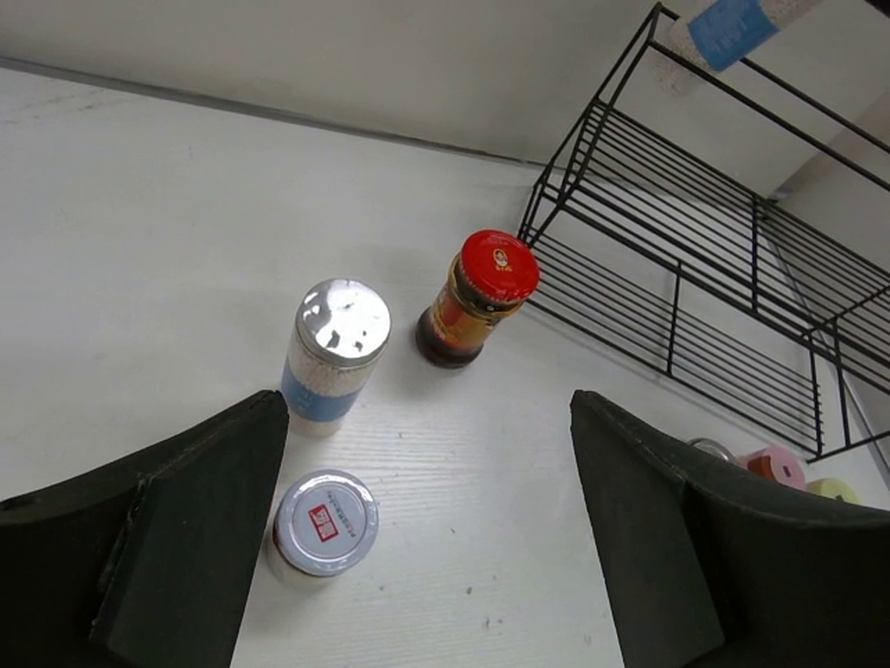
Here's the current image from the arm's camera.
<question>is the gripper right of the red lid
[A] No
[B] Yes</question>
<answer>[A] No</answer>
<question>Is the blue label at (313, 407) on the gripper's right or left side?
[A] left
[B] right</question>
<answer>[A] left</answer>
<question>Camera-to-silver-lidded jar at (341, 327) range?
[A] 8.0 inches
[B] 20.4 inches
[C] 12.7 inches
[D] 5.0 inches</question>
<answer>[C] 12.7 inches</answer>
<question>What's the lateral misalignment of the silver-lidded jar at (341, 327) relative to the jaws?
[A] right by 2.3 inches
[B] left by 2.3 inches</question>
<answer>[B] left by 2.3 inches</answer>
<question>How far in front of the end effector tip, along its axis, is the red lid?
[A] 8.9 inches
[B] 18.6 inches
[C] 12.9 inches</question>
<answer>[A] 8.9 inches</answer>
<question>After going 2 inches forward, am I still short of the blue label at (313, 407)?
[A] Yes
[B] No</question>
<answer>[A] Yes</answer>
